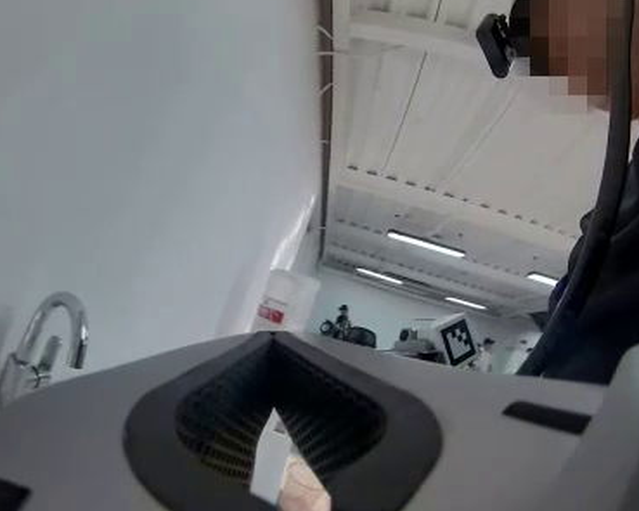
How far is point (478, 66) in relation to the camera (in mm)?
1420

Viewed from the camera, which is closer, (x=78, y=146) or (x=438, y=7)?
(x=78, y=146)

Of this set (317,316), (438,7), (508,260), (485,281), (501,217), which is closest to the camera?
(438,7)

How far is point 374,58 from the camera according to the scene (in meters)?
1.60

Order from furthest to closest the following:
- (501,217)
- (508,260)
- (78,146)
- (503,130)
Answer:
(508,260), (501,217), (503,130), (78,146)

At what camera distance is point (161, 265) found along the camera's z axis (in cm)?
68.0

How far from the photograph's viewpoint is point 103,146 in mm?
352

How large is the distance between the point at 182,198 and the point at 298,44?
1.10 m

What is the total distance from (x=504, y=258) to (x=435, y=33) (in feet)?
13.87

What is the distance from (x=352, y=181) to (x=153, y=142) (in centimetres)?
289.0

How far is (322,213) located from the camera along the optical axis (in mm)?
4501

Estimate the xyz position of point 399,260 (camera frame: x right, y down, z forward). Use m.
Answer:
(1.844, 0.143, 6.148)

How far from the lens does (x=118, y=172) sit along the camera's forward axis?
414 mm

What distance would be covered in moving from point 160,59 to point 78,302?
0.56 m

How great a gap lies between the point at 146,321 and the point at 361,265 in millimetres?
6340

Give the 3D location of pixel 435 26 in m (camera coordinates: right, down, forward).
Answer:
(0.776, -1.330, 1.200)

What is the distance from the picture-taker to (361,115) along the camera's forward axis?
2.23m

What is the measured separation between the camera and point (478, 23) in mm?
1130

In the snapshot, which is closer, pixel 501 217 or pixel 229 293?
pixel 229 293

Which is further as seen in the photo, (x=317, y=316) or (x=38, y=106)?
(x=317, y=316)

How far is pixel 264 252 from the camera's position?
68.56 inches

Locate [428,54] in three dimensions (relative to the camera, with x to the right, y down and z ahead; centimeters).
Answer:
(81.3, -132.9, 145.7)

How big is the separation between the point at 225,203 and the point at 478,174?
2.65 meters
